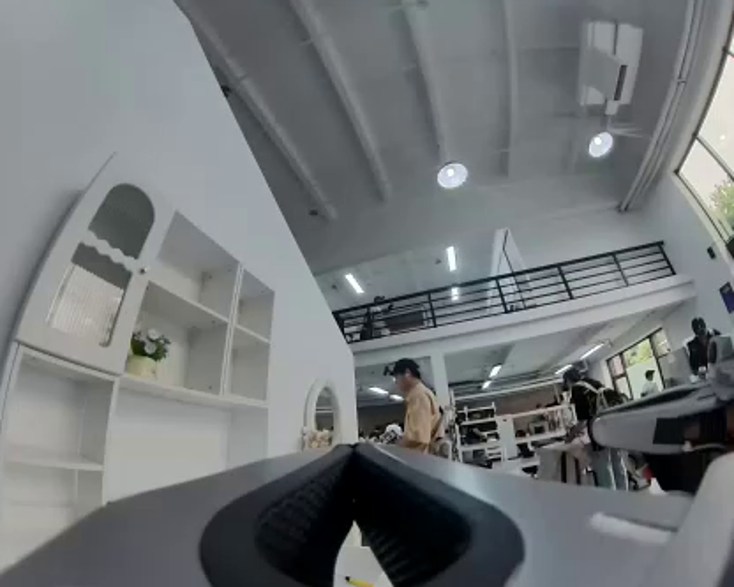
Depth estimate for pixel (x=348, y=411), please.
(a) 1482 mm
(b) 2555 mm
b

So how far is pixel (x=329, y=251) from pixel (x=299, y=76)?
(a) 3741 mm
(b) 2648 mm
a

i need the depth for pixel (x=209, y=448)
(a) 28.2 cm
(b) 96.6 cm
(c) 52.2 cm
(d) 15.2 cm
b

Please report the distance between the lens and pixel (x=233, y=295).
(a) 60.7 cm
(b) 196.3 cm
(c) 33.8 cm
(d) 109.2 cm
d

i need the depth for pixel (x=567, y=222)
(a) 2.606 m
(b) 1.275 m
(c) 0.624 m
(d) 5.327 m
d

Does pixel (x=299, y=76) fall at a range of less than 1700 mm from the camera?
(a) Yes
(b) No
b

